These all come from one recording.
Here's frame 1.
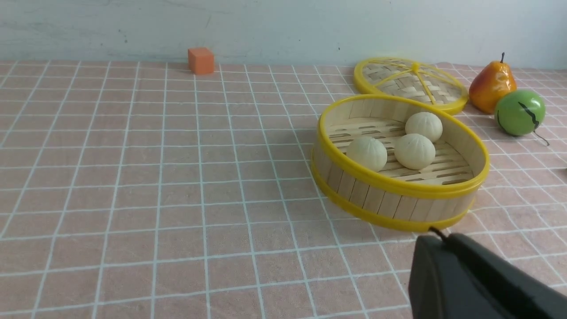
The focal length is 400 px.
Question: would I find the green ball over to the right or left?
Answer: Right

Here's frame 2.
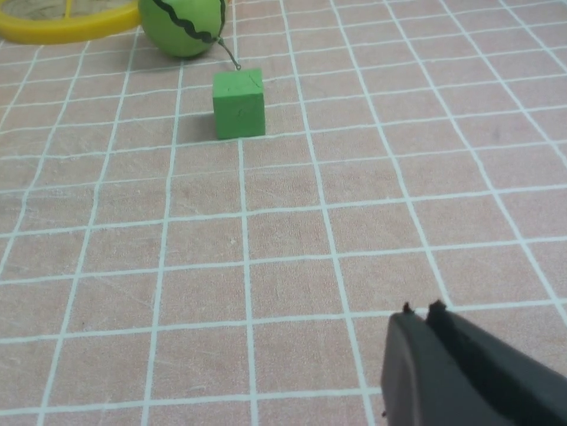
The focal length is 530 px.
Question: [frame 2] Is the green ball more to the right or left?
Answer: Left

